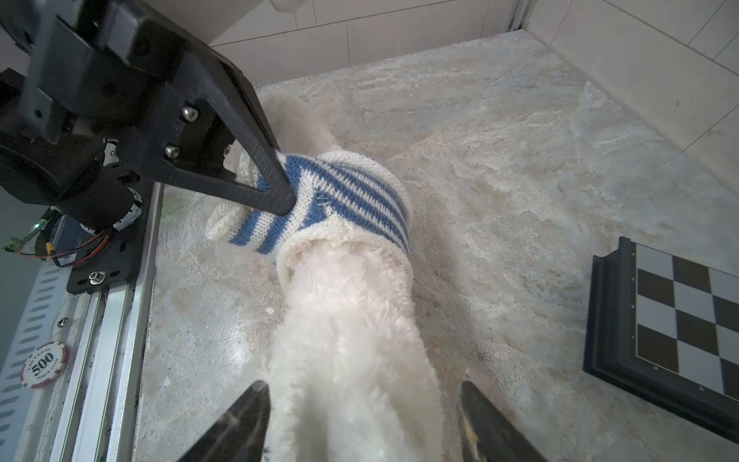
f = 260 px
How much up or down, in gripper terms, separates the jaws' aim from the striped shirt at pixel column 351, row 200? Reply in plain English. The gripper-frame vertical offset from the gripper line to the striped shirt at pixel column 351, row 200 comes out to 1.8 inches up.
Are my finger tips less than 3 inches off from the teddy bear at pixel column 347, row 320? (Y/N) Y
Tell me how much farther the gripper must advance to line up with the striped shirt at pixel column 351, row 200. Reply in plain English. Projected onto the approach axis, the distance from the fingertips to the striped shirt at pixel column 351, row 200 comes to 3.0 inches.
